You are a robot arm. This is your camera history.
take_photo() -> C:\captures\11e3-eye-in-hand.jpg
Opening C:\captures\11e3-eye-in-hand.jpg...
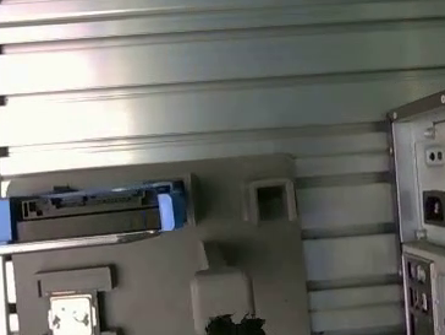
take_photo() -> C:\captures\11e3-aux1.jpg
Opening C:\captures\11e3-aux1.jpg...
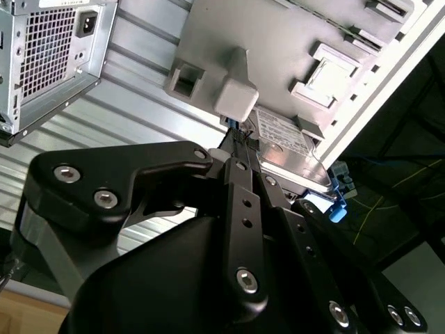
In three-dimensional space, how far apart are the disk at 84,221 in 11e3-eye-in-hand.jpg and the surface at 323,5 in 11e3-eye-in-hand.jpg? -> 0.267 meters
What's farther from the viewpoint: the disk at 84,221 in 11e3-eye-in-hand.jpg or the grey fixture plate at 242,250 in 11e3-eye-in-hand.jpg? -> The grey fixture plate
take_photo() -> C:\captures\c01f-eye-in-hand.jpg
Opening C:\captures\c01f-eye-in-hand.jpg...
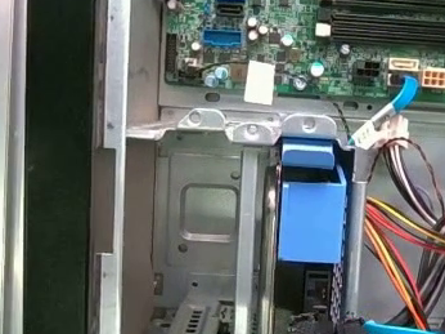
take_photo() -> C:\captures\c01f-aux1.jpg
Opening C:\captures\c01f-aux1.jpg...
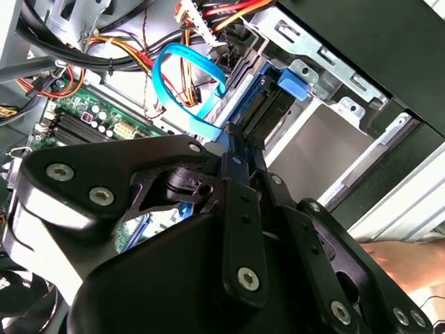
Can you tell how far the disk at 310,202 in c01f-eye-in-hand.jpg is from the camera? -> 0.166 meters
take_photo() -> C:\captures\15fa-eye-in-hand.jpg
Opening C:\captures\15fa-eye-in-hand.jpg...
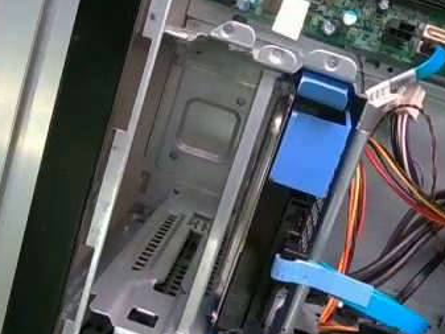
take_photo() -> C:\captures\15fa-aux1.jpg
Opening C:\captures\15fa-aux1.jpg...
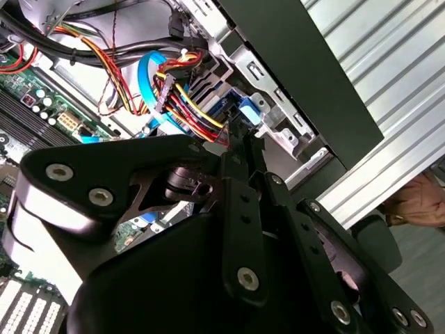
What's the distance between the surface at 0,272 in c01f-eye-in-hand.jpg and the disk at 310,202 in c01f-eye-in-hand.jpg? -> 0.259 meters
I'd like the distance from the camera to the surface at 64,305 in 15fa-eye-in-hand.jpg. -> 0.194 meters
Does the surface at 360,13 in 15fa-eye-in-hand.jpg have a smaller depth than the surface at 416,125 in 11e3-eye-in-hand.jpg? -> Yes
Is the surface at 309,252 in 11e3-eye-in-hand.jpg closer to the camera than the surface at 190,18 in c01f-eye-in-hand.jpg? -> No
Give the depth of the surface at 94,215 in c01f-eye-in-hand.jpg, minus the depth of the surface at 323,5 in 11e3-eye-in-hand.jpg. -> -0.223 meters
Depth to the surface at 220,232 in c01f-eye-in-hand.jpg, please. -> 0.333 meters
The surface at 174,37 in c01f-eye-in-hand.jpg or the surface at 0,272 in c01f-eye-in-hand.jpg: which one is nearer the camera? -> The surface at 174,37 in c01f-eye-in-hand.jpg
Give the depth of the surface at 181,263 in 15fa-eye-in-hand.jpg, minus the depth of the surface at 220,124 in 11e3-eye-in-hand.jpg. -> -0.090 meters
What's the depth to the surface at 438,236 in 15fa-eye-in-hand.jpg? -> 0.342 meters
